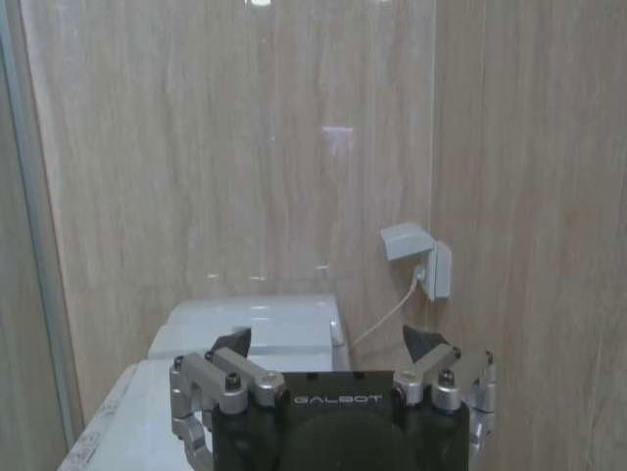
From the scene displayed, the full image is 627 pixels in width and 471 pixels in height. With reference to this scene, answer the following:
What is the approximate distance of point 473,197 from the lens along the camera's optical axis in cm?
64.6

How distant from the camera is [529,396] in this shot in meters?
0.48

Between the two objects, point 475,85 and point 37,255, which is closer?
point 475,85

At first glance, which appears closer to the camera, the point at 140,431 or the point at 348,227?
the point at 140,431

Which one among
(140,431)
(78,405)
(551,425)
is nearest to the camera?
(551,425)

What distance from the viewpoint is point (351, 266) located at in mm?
910

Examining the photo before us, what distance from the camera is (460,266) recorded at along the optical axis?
2.322 feet

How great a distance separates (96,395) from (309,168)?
0.84 metres

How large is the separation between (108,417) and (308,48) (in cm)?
77.0

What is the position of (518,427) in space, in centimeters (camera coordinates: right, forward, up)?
(33.2, 51.4, -22.9)

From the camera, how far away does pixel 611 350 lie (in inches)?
13.71

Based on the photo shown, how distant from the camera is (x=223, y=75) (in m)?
0.83

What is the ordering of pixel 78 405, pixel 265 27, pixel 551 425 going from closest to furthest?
pixel 551 425
pixel 265 27
pixel 78 405

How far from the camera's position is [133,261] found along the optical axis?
90.6 cm

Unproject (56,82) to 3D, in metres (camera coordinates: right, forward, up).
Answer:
(-0.694, 0.837, 0.315)

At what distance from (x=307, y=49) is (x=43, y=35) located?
69.3 centimetres

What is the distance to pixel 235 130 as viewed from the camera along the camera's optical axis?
2.787 feet

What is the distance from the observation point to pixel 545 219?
1.471ft

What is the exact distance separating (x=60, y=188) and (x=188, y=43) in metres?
0.47

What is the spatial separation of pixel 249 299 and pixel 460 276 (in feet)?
1.69

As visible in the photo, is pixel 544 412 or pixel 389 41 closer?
pixel 544 412

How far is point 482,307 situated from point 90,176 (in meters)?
1.01

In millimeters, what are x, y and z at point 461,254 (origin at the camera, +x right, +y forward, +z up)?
(323, 702, -23)
